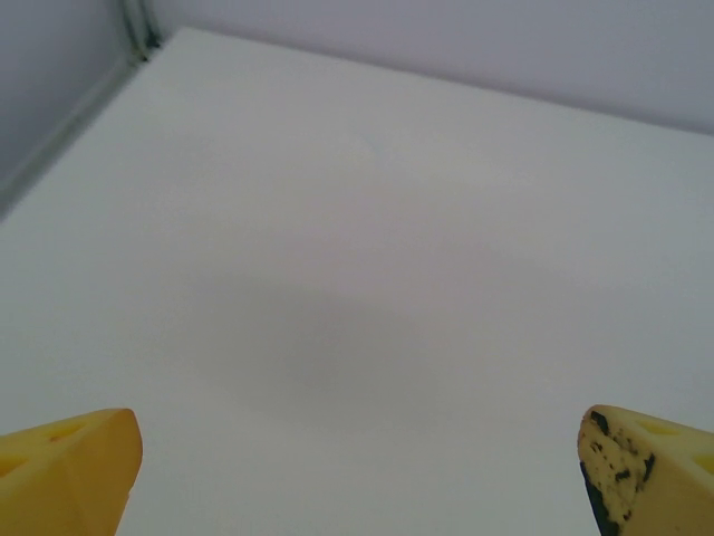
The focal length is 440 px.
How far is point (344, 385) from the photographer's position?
273mm

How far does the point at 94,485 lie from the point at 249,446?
181mm

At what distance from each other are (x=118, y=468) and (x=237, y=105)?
38.5 centimetres

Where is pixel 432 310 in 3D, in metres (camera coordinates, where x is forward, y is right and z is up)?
(0.308, 0.056, -0.030)

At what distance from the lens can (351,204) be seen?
356mm

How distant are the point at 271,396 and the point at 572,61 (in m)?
0.43

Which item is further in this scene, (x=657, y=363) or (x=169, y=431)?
(x=657, y=363)

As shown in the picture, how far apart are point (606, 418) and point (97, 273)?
1.040 feet

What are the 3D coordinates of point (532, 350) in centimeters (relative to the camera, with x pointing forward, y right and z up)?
(29.7, 12.2, -5.6)

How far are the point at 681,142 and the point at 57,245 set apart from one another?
56.8 cm

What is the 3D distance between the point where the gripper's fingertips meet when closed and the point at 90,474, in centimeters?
5.2

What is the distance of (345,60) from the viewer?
1.536ft

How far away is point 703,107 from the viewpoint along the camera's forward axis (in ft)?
1.44

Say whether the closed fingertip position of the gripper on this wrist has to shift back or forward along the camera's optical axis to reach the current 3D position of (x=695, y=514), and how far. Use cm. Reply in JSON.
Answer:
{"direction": "back", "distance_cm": 3.1}

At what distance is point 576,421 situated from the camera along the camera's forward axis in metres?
0.27

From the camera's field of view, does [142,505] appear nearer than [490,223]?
Yes

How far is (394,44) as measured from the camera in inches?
18.35

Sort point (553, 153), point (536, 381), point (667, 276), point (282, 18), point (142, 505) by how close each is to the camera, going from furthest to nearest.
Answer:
point (282, 18) > point (553, 153) > point (667, 276) > point (536, 381) > point (142, 505)

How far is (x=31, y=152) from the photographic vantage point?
0.41 meters

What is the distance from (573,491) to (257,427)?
18.7 centimetres

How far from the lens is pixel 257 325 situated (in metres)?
0.29

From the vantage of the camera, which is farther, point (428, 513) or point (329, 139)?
point (329, 139)

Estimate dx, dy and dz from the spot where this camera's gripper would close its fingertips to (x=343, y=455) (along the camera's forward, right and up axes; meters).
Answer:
(0.157, -0.008, -0.073)

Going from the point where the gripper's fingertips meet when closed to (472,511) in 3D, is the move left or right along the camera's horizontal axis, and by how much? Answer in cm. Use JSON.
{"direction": "right", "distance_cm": 6.4}

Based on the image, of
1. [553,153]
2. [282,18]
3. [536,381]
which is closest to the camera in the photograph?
[536,381]

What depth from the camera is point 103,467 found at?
0.08m

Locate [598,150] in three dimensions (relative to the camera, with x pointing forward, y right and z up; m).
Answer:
(0.419, 0.237, 0.114)
